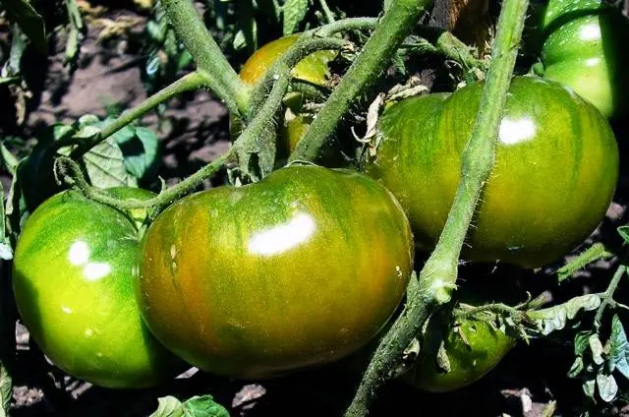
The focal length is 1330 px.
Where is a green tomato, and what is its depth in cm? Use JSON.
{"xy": [275, 271], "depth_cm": 43.1}
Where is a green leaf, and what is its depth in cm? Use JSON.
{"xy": [562, 313], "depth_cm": 49.5}
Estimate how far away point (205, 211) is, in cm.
44.1
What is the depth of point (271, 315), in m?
0.432
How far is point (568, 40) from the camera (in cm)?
53.5
